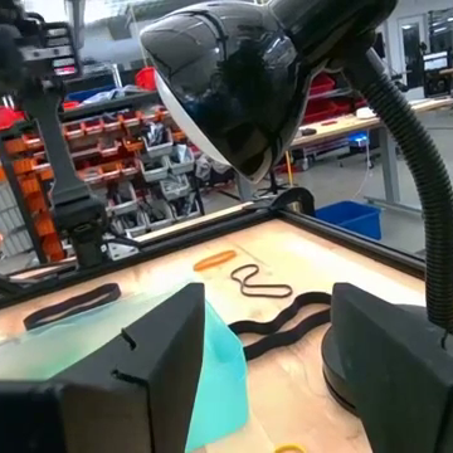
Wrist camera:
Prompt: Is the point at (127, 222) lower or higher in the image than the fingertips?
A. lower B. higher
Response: B

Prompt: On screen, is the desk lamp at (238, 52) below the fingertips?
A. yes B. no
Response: B

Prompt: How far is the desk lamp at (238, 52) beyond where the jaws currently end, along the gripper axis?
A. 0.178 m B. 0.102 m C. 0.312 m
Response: A

